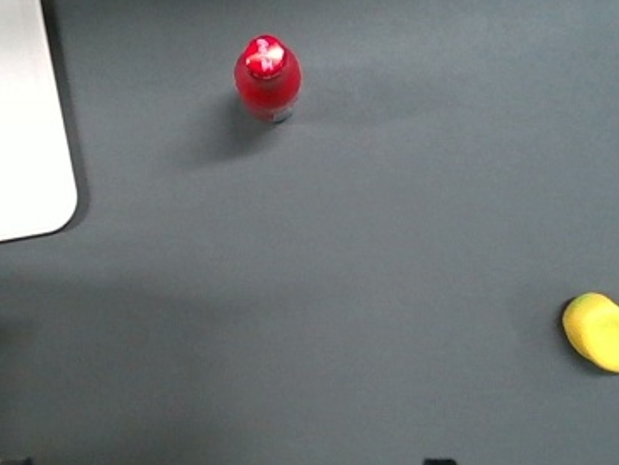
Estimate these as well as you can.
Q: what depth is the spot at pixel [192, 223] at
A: 630 mm
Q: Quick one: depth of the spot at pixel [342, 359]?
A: 644 mm
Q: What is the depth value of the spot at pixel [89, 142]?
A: 621 mm
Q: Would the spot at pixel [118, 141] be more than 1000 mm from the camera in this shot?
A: nope
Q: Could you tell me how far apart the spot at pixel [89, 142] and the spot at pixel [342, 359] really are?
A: 322 mm
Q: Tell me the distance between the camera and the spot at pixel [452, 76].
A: 638 mm
